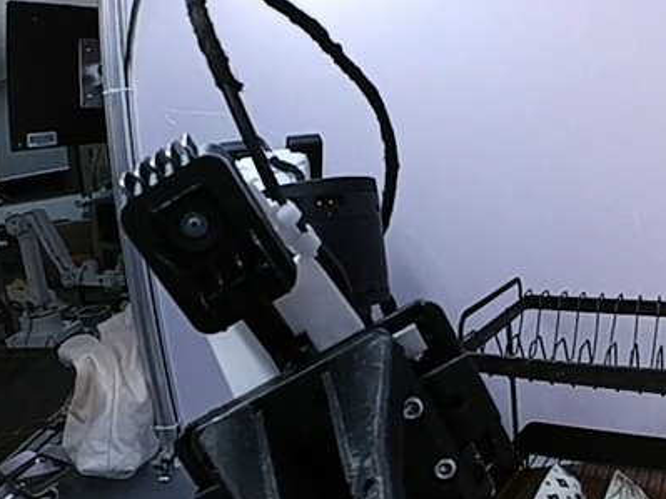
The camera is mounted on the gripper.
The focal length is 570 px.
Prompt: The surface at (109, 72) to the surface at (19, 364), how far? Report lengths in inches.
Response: about 123.4 in

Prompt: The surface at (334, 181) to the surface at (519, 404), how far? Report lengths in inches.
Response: about 23.0 in

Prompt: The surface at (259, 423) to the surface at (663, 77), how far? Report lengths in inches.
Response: about 28.2 in

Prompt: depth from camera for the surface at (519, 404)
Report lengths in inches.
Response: about 28.3 in

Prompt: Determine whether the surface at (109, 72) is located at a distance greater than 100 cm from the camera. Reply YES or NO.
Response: NO

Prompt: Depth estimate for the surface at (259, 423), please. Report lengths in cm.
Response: about 15.0 cm

